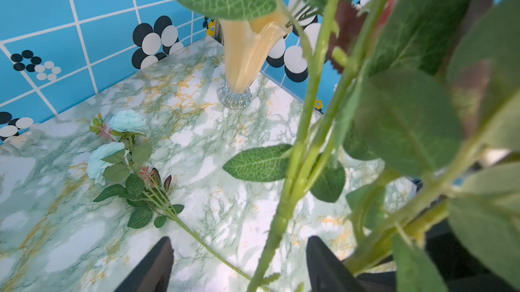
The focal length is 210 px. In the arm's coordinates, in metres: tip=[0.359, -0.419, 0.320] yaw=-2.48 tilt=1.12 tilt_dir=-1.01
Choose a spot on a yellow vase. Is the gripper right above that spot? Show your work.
Yellow vase: pixel (247, 54)
Going straight down, the gripper lands at: (200, 282)
Error right in the picture ≈ 0.047 m
Error up in the picture ≈ 0.330 m
Picture right, in the arm's axes = (cos(yaw), sin(yaw)) = (cos(-2.48), sin(-2.48)) = (-0.789, -0.614)
Picture up, in the arm's axes = (-sin(yaw), cos(yaw)) = (0.614, -0.789)
Move = error right × picture right + error up × picture up = 0.047 × (-0.789, -0.614) + 0.330 × (0.614, -0.789) = (0.166, -0.289) m
New position = tip + move = (0.359, -0.419) + (0.166, -0.289) = (0.525, -0.708) m
Distance to move = √(0.166² + (-0.289)²) = 0.333 m
Lined up (within 0.02 m)? 0.333 ≥ 0.02, so no
